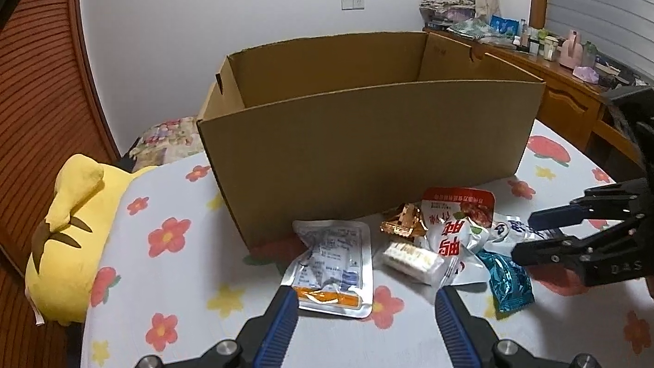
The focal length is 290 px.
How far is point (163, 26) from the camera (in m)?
1.162
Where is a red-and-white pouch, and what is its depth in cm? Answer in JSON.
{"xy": [452, 225], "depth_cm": 23.0}
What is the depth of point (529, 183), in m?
0.299
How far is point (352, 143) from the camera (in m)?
0.196
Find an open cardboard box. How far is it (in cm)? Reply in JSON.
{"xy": [371, 142], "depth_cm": 20.1}
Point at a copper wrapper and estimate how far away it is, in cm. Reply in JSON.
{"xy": [403, 221], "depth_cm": 22.1}
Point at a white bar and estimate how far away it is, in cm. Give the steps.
Location: (412, 258)
Edge pixels: (385, 249), (443, 274)
Size in pixels = sqrt((443 - 385)^2 + (274 - 249)^2) = 63 px
Physical size ≈ 4.7 cm
Depth = focal length * physical size / size in pixels = 290 * 4.7 / 63 = 21.6 cm
